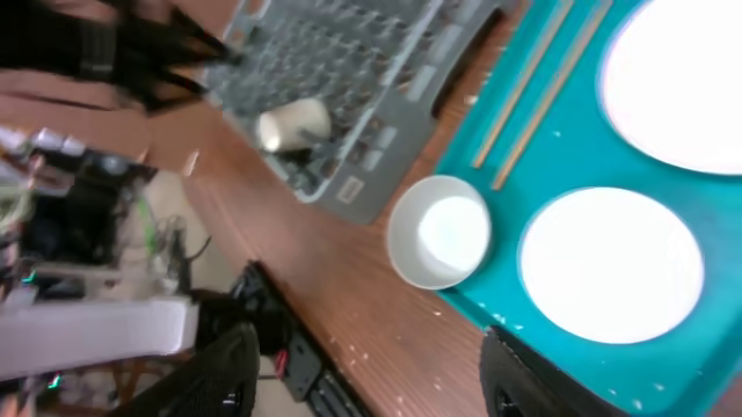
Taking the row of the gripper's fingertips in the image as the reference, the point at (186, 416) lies below it.
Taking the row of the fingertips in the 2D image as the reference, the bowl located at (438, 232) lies above it.
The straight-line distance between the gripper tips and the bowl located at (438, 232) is 35.2 cm.
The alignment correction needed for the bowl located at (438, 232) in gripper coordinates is 8.0 cm to the right and 13.7 cm down.
